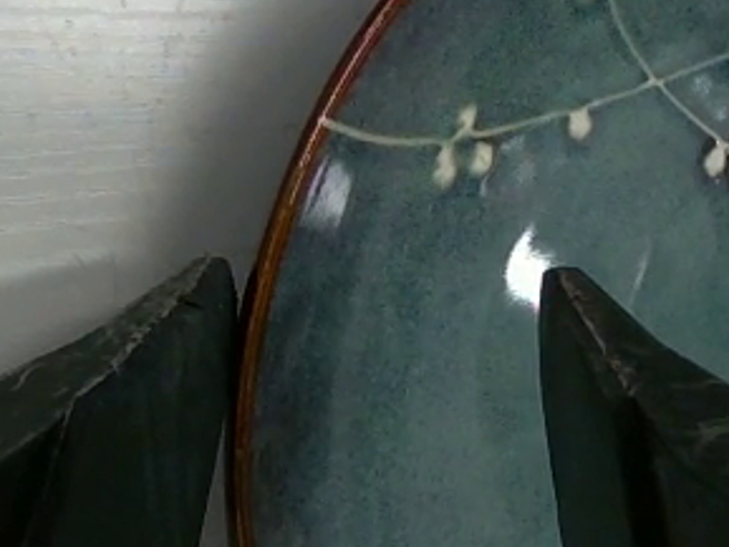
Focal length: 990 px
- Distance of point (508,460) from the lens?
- 210 mm.
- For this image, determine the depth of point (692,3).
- 211 mm.
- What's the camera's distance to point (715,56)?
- 222 mm.
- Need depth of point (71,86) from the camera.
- 154 mm.
